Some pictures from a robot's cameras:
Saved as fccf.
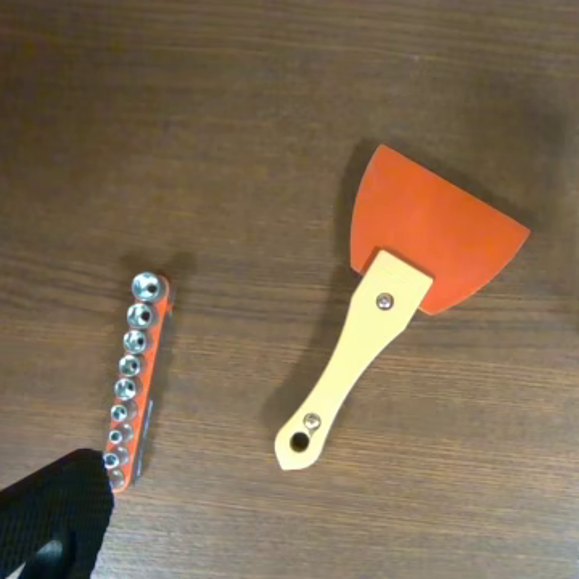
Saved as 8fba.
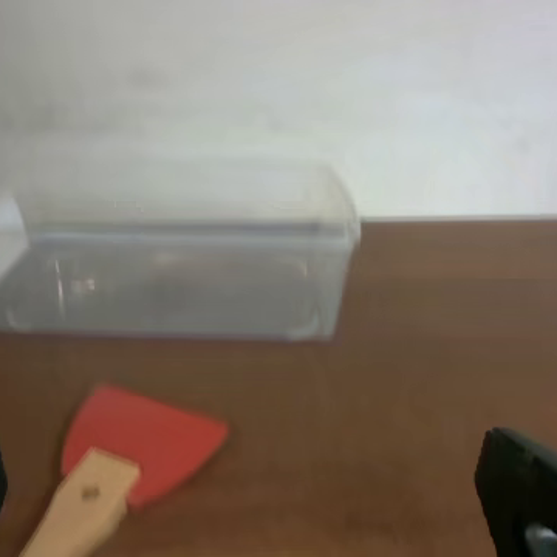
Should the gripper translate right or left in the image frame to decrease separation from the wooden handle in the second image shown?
Left
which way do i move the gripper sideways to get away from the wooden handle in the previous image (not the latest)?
Left
